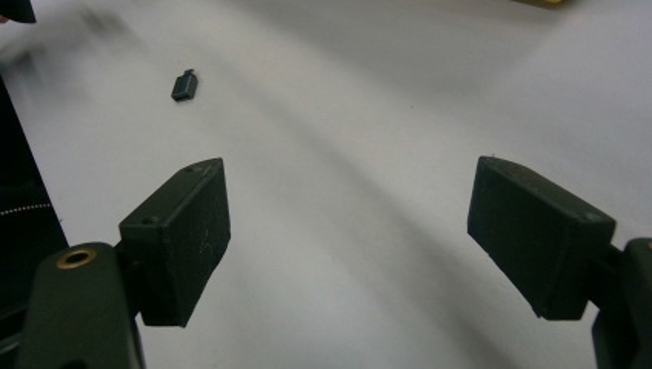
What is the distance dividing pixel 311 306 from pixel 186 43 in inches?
9.38

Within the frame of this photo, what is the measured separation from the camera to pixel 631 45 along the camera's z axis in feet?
0.510

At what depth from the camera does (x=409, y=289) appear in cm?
12.7

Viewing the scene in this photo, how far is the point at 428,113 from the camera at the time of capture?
0.544 ft

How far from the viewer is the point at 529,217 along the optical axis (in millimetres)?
78

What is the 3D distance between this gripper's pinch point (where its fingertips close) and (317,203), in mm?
48

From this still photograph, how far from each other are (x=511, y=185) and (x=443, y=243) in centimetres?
5.4

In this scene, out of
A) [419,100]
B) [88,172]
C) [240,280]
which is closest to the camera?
[240,280]

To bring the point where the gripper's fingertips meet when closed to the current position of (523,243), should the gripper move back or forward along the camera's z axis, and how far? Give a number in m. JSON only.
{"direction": "back", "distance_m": 0.033}

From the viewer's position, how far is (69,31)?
35.3 cm

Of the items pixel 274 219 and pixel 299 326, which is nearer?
pixel 299 326

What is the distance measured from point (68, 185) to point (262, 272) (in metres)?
0.171

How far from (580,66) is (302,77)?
0.474 ft

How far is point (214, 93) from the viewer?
22.7 cm

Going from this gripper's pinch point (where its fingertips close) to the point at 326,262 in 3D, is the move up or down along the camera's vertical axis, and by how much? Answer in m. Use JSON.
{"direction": "down", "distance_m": 0.025}

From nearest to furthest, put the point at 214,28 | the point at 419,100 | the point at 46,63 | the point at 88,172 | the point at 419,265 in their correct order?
the point at 419,265, the point at 419,100, the point at 88,172, the point at 214,28, the point at 46,63

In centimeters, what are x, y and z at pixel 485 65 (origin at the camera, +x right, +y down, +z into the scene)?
(8.3, -6.2, 17.2)

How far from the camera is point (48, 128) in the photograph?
27.0 centimetres

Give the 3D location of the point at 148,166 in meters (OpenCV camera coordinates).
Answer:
(-0.111, -0.012, 0.210)

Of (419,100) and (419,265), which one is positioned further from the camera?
(419,100)

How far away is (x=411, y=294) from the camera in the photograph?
0.126 m

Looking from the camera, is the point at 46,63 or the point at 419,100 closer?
the point at 419,100

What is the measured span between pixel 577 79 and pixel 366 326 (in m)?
0.147

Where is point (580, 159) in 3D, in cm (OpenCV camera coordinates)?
(10.4, -1.1, 13.5)

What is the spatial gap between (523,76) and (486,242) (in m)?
0.111

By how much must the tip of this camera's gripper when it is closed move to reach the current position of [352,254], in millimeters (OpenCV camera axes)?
(3, 21, 29)

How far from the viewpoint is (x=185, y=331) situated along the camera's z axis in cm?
14.7
